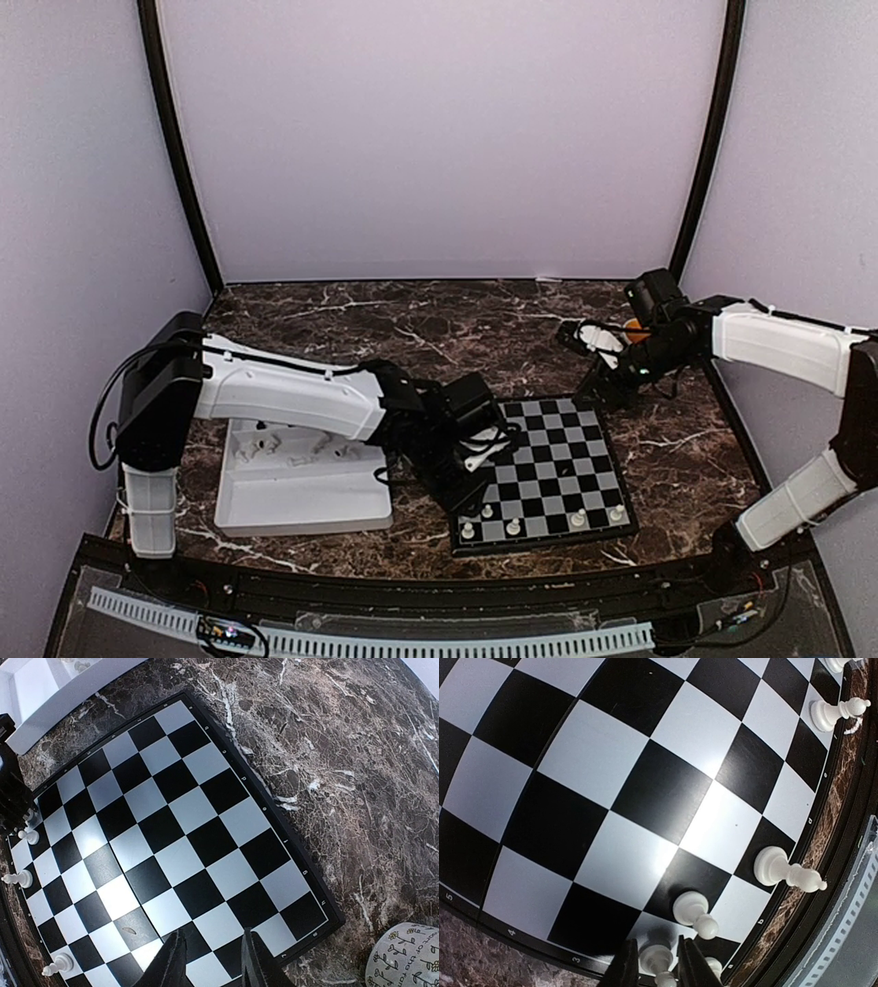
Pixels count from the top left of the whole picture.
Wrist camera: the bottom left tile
Tell me how far into the scene the board @ (172, 823) sits, measured from the camera.
a) 11.1 cm b) 19.6 cm
b
In the wrist camera image, what side-to-side and up-down translation aligns the tool tip with the board @ (172, 823)?
a) 3.6 cm right and 0.3 cm up b) 3.6 cm left and 0.3 cm up
b
